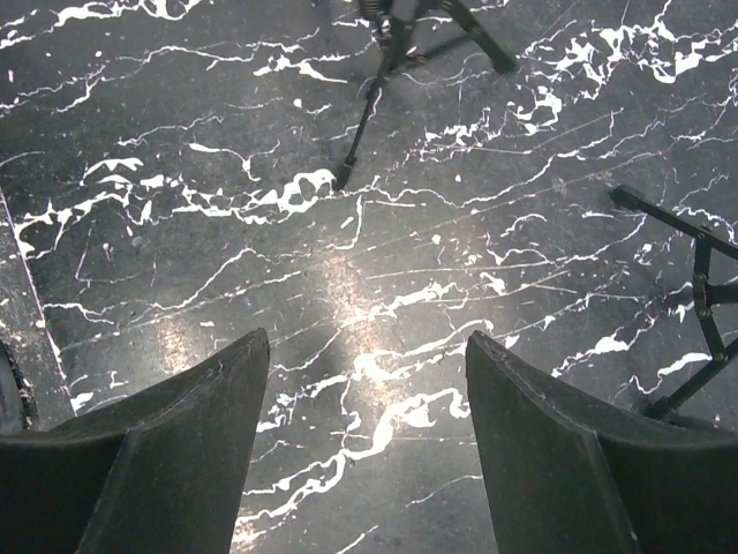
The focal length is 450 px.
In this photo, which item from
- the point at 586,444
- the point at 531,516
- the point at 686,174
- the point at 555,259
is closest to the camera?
the point at 586,444

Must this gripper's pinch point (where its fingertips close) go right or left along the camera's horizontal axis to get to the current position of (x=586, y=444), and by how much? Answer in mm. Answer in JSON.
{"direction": "right", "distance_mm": 34}

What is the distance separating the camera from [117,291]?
11.22 inches

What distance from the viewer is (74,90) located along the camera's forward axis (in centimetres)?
29.2

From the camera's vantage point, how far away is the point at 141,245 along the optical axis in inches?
11.42

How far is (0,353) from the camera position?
0.899 feet

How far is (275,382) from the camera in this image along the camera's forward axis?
0.30 m

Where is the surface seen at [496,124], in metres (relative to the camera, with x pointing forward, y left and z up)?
(0.342, -0.096, 0.119)

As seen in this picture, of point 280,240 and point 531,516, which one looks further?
point 280,240

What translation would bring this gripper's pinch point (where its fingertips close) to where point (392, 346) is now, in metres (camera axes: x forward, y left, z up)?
(0.162, -0.017, -0.025)

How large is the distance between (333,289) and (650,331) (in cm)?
24.8

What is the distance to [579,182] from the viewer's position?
1.145ft

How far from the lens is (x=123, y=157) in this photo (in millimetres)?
294

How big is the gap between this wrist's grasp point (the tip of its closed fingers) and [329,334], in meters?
0.16

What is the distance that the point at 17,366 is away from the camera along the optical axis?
27.5 cm

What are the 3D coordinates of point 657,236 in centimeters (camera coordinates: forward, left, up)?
(35.7, -23.0, 3.6)

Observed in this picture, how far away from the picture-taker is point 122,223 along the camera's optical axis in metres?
0.29

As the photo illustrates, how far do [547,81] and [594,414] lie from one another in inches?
13.48

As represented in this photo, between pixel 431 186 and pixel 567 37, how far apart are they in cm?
17.5

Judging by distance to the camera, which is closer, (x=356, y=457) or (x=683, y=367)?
(x=356, y=457)

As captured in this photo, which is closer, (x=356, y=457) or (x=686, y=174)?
(x=356, y=457)

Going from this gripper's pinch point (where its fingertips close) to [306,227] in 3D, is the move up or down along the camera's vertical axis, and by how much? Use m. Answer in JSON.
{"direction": "up", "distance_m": 0.056}

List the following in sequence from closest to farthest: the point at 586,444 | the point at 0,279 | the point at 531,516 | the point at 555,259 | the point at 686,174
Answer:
the point at 586,444
the point at 531,516
the point at 0,279
the point at 555,259
the point at 686,174

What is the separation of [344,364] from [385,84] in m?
0.20

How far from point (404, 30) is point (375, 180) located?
119mm

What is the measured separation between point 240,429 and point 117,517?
0.185 feet

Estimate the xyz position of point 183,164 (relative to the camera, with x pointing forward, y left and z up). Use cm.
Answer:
(30.0, 12.4, 7.8)
